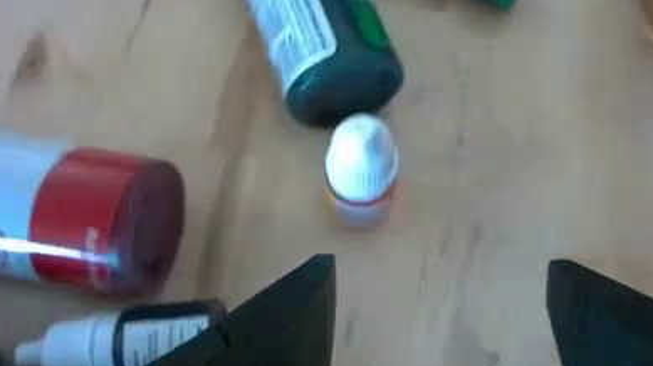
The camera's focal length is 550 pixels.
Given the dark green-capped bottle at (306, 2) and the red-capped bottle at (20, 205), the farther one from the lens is the dark green-capped bottle.
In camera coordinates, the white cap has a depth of 12.3 cm.
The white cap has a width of 1.7 cm.
